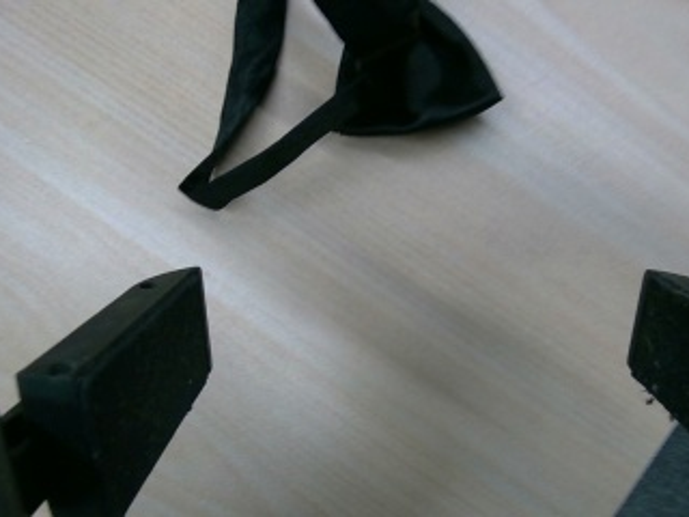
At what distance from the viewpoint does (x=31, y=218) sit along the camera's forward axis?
15.5 cm

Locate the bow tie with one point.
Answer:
(408, 74)

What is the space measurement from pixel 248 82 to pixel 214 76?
0.01m

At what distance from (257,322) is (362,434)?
48 millimetres

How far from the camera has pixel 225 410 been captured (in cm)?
15.0

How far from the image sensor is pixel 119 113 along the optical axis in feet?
0.50

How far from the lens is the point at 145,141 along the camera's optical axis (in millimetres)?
150

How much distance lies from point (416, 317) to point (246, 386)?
0.06 metres

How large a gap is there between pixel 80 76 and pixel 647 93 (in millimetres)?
175

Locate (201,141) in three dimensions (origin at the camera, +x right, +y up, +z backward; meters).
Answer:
(-0.044, 0.036, -0.149)

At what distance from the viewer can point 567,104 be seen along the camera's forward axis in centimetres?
13.7

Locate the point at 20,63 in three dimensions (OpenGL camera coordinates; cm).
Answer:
(-10.2, 6.2, -15.5)

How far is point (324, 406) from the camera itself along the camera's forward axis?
0.15 m

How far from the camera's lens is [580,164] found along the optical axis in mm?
137

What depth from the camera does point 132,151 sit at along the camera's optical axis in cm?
15.1
